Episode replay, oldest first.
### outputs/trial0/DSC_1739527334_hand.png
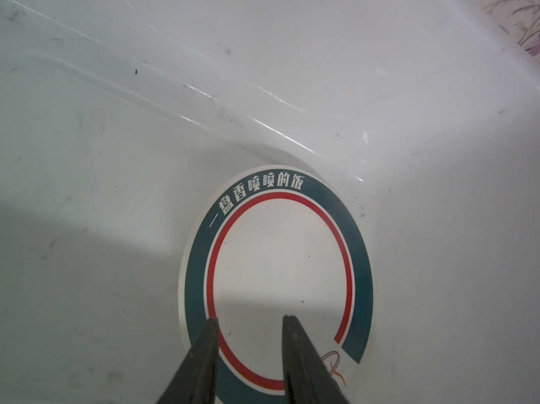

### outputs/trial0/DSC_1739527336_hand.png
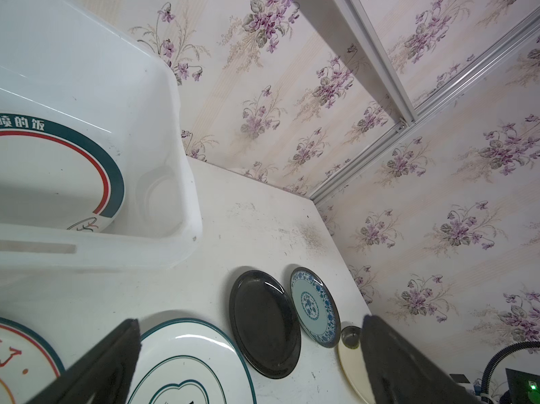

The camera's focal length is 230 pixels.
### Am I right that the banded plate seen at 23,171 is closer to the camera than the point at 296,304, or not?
Yes.

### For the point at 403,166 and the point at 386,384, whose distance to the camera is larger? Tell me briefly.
Looks like the point at 403,166.

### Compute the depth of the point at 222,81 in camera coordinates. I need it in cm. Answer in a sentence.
The camera is 45.4 centimeters from the point at 222,81.

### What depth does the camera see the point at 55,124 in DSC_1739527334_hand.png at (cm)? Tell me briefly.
Close to 15.4 centimeters.

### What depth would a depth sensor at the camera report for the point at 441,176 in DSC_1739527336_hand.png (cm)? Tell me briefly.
Around 70.0 centimeters.

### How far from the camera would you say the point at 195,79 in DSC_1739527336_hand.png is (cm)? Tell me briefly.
Depth: 42.6 centimeters.

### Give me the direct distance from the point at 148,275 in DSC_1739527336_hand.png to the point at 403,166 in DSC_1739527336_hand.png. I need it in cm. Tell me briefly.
77.5 centimeters or so.

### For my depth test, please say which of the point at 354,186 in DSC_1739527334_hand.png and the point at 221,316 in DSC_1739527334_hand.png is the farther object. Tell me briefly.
the point at 354,186 in DSC_1739527334_hand.png

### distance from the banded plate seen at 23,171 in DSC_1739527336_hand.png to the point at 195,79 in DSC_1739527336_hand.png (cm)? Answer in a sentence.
I'd say 29.7 centimeters.

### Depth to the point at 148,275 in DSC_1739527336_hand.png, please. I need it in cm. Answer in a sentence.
The point at 148,275 in DSC_1739527336_hand.png sits about 28.7 centimeters away.

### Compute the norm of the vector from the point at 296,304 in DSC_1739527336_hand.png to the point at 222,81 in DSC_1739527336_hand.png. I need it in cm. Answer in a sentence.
That's roughly 44.6 centimeters.

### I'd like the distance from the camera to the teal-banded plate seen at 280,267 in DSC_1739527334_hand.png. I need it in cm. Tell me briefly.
About 19.9 centimeters.

